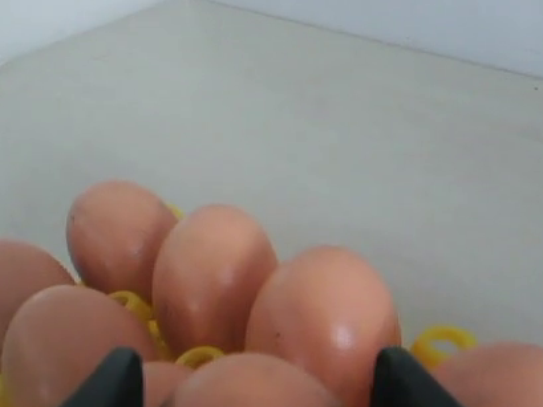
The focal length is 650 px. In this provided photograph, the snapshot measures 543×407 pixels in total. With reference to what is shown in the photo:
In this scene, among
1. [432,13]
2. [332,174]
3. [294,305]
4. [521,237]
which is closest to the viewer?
[294,305]

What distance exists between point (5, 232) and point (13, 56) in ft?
1.279

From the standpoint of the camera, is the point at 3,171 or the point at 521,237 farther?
the point at 3,171

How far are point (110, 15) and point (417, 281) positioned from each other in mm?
596

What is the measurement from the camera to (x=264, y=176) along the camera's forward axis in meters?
0.385

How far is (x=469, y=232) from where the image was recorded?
299mm

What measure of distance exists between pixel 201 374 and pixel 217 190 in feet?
0.924

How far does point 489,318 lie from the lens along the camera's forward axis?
252mm

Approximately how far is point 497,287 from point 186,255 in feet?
0.445

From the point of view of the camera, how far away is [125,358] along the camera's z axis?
10.5 cm

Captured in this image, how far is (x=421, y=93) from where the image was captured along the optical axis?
1.428 ft

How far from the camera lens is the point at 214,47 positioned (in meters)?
0.610

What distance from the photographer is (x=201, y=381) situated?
101mm

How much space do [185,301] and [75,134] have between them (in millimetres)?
343

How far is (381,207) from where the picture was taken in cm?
33.2

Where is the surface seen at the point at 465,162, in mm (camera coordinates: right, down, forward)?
(103, -22, 351)

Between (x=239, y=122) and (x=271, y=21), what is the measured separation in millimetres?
217

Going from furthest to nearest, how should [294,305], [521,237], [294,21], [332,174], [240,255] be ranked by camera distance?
[294,21] > [332,174] > [521,237] > [240,255] > [294,305]

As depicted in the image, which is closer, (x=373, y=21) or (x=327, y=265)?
(x=327, y=265)

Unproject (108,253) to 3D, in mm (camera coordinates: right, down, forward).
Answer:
(-58, 18, 232)

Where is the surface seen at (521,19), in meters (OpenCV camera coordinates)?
(0.153, -0.113, 0.410)

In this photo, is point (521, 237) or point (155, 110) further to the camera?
point (155, 110)

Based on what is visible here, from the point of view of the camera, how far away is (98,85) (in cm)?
59.1
